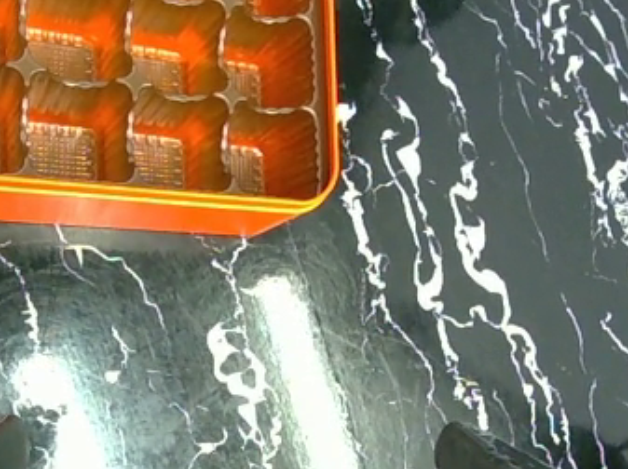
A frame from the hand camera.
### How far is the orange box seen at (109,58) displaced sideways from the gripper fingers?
5.9 cm to the left

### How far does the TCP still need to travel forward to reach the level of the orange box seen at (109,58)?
22.4 cm

